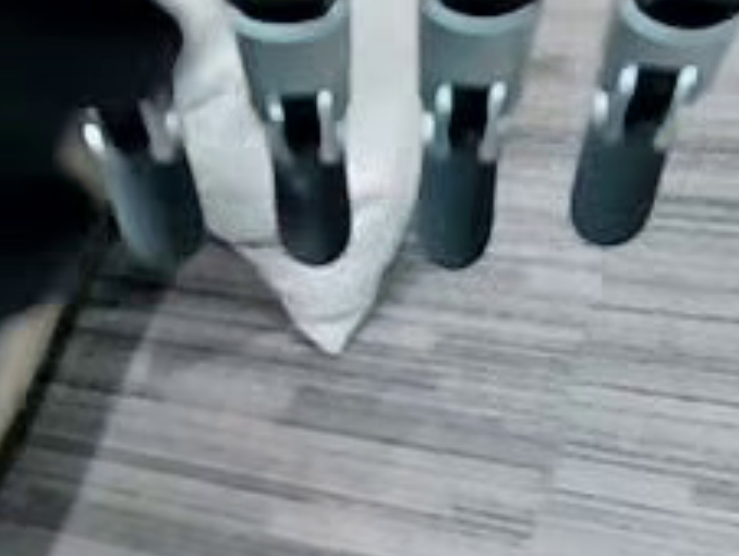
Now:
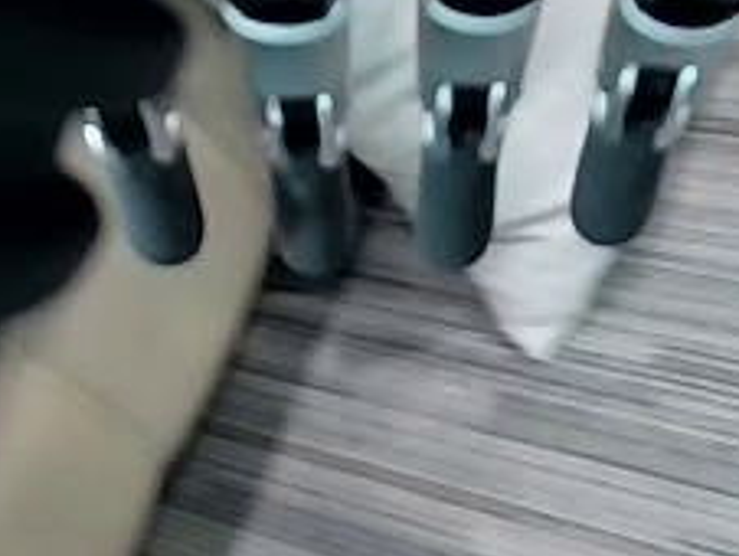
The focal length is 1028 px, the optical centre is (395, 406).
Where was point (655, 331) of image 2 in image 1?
[436, 321]
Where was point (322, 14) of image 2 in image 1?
on the gripper
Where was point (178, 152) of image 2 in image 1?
on the gripper
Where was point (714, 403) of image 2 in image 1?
[487, 379]
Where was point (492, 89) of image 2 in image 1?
on the gripper
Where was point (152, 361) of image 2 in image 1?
out of view
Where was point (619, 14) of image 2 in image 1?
on the gripper
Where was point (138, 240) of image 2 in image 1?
on the gripper
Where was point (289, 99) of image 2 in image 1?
on the gripper
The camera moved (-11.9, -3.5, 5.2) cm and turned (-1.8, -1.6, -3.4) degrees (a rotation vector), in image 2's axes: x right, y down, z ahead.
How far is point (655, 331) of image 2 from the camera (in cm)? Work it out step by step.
Match in image 1: (436, 321)
Lens distortion: small
Corrected for the turn = (436, 321) rotated by (1.8, 1.6, 3.4) degrees = (471, 292)
Parallax in x = 471 - 655 = -184 px
Pixels from centre = 471 - 395 = 76 px
Depth = (focal length × move right - pixels from centre × move ahead) / parallax = (1028 × (-11.9) - 76 × 5.2) / (-184) = (-12233.2 - 395.2) / (-184) = -12628.4 / (-184) = 68.6 cm
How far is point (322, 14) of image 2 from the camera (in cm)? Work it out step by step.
Match in image 1: it moves with the camera, so can't triangulate
Depth by eye ≈ 14.5 cm
